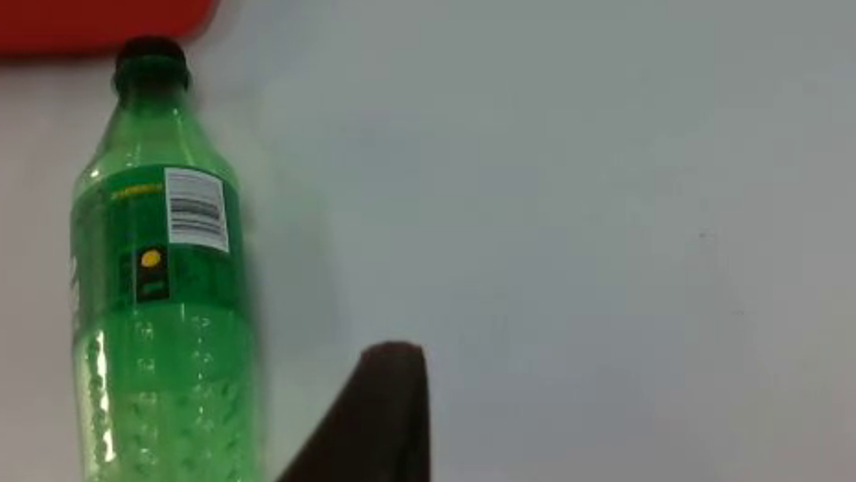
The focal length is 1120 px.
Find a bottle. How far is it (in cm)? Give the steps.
Pixel: (161, 304)
Endpoints: (72, 281), (243, 277)
Size in the image = √((243 - 72)² + (281 - 277)²) = 171 px
True size ≈ 5.8 cm
Distance = focal length × true size / size in the image = 1120 × 5.8 / 171 = 38.0 cm
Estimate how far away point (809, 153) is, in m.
0.480
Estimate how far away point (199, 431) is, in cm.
36.4
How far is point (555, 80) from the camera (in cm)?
50.8
